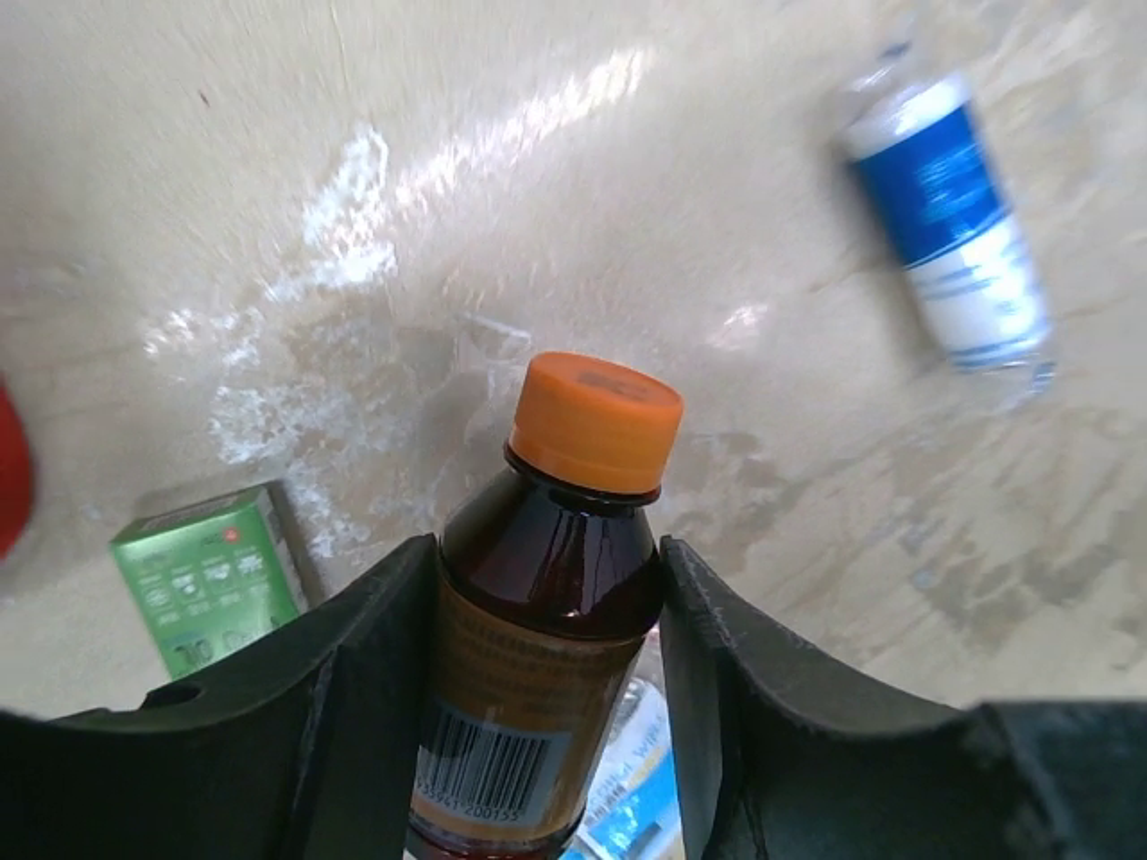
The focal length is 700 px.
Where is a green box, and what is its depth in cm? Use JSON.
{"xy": [208, 568], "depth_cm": 17.0}
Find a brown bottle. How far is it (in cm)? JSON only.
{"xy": [551, 595], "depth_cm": 11.6}
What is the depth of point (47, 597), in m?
0.18
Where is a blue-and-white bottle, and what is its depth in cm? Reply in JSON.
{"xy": [909, 138], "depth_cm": 18.3}
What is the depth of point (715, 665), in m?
0.08
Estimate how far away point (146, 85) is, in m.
0.16
